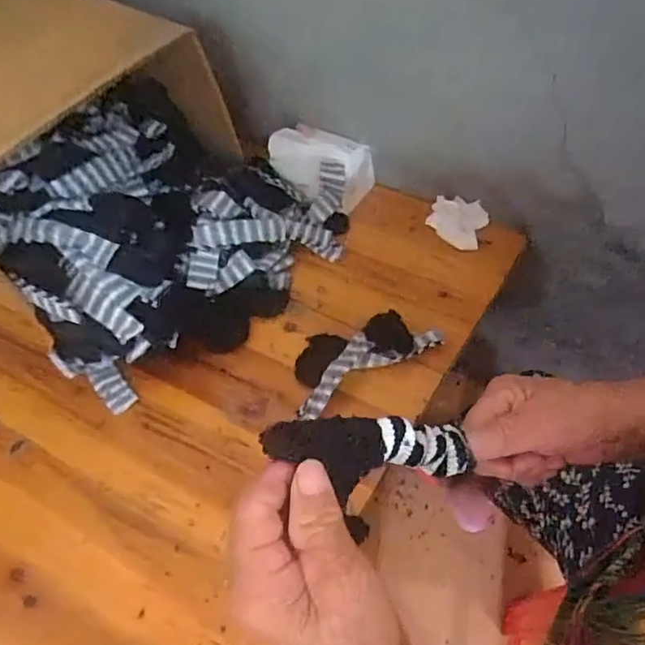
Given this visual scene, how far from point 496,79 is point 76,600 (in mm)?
705

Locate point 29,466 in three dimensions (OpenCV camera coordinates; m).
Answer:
(-0.329, 0.172, 0.695)

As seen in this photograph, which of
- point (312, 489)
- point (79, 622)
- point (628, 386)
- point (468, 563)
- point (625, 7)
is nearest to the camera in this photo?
point (312, 489)

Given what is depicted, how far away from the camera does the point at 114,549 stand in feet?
2.00

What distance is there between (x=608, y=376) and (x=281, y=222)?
0.58 metres

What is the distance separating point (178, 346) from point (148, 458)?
0.15 m

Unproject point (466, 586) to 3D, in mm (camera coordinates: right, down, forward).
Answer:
(260, 475, 913)

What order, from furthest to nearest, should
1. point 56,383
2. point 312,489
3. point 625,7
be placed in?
point 56,383 → point 625,7 → point 312,489

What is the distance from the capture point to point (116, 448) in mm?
689

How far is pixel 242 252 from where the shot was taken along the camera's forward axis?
777 millimetres

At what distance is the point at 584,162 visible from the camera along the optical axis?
0.62m

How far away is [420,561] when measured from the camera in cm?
94.9

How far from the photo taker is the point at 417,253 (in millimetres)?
785

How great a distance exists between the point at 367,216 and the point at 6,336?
1.682 ft

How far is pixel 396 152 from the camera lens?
791 millimetres

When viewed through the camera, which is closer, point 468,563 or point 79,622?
point 79,622

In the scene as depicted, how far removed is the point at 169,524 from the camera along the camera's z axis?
2.020 feet

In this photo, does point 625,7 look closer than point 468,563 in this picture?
Yes

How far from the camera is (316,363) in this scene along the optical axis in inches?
27.14

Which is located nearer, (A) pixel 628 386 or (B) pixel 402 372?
(A) pixel 628 386

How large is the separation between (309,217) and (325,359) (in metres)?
0.24

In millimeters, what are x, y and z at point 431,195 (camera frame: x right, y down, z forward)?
(173, -191, 846)

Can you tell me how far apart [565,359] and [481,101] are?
1.530ft
